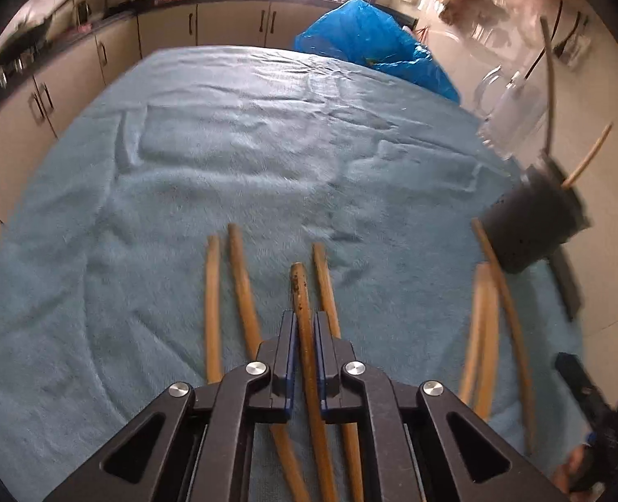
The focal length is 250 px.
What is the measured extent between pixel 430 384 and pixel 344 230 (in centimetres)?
11.6

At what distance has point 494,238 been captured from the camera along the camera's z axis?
187 millimetres

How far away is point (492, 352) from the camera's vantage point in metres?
0.140

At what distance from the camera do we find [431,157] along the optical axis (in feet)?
0.786

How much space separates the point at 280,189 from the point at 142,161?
0.386 feet

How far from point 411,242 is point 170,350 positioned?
170mm

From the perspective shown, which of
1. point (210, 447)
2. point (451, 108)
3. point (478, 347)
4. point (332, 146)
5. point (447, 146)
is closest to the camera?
point (210, 447)

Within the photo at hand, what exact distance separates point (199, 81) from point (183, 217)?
0.210 metres

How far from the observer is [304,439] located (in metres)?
0.100

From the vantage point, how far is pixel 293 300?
13.4 centimetres

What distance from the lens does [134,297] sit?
0.375 ft

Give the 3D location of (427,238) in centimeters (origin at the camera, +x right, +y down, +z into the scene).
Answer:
(9.3, -1.0, 18.0)

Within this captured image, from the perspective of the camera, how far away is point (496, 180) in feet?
0.869

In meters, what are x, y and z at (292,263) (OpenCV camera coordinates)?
(-0.010, 0.007, 0.146)

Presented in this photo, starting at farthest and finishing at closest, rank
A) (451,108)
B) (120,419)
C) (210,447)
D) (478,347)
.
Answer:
1. (451,108)
2. (478,347)
3. (120,419)
4. (210,447)

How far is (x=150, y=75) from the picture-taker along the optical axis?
0.763 feet

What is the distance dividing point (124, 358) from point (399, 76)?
581 mm

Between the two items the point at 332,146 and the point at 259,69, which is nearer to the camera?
the point at 332,146

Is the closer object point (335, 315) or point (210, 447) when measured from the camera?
point (210, 447)

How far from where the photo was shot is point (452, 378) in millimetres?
130

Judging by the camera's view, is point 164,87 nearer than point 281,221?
No

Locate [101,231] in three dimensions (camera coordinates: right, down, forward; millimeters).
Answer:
(-139, -14, 126)

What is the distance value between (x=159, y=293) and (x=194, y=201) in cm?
6.5
